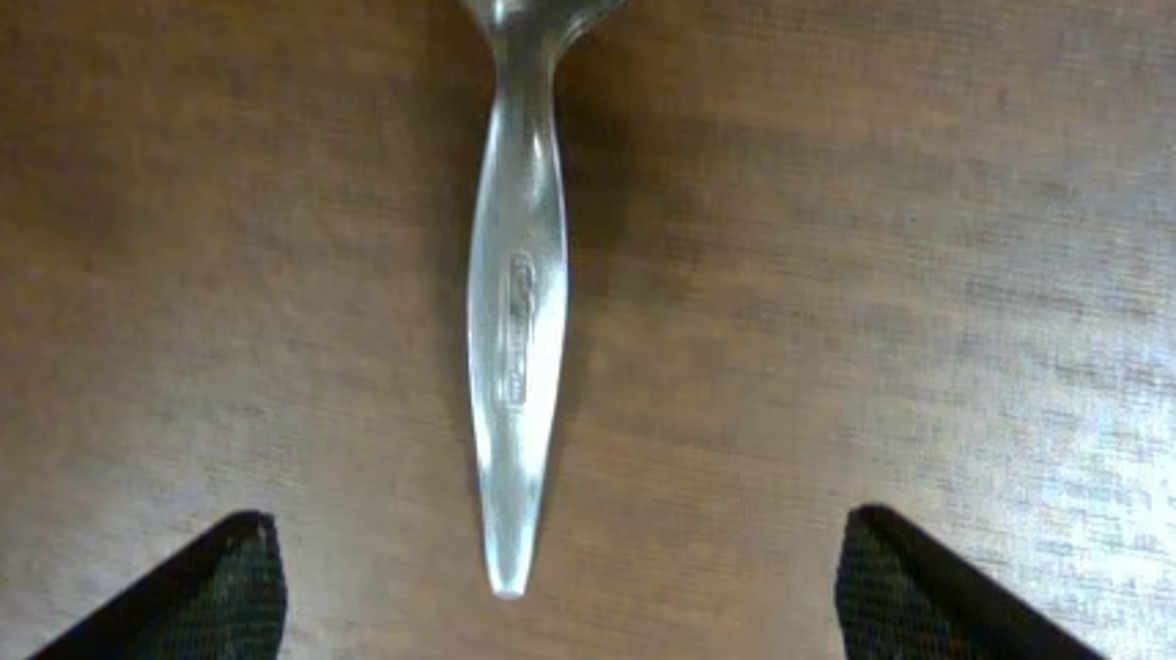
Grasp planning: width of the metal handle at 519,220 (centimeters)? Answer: 1.1 centimeters
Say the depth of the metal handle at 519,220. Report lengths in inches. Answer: 4.0 inches
